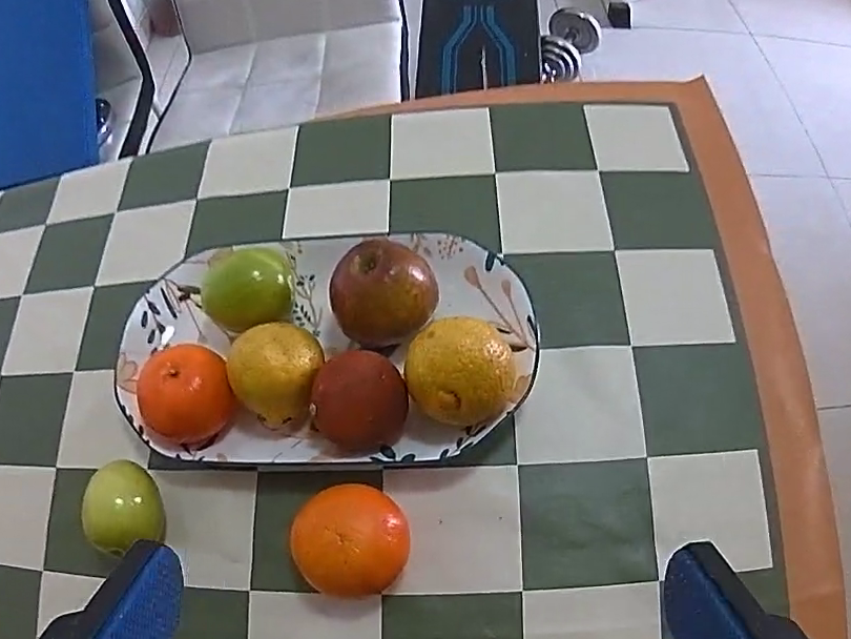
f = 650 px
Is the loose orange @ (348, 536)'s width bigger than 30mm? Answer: Yes
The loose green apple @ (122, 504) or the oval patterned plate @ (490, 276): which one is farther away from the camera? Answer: The oval patterned plate
